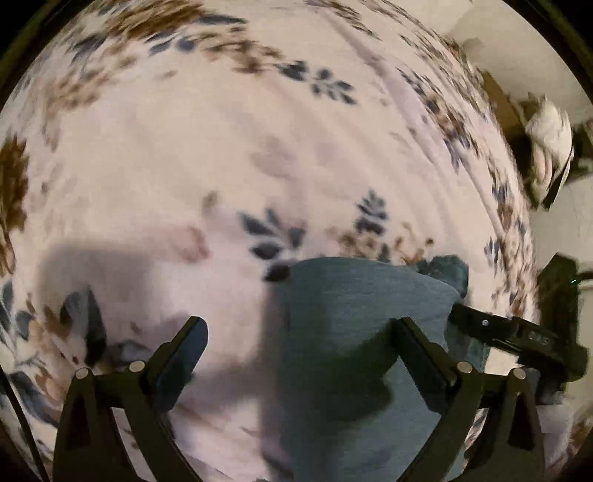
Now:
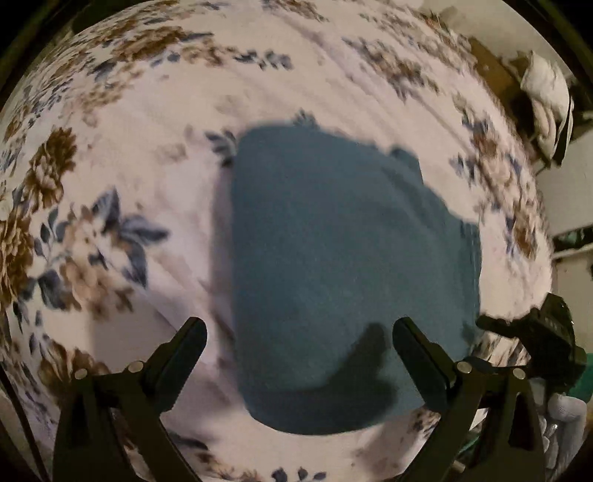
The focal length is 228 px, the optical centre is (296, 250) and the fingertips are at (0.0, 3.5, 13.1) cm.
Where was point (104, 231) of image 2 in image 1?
[88, 356]
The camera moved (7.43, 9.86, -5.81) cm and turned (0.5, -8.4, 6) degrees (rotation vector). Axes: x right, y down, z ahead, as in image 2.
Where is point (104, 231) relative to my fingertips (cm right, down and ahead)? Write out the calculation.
Same point in image 1: (88, 356)
Lens distortion: too large to triangulate
Depth ≈ 16.2 cm
Right of the camera ≈ -18.6 cm
Down from the camera ≈ -1.8 cm
Offset = (right, down, depth) − fingertips = (-18.6, -1.8, 16.2) − (0.0, 3.5, 13.1) = (-18.6, -5.3, 3.1) cm
Between the fingers? no
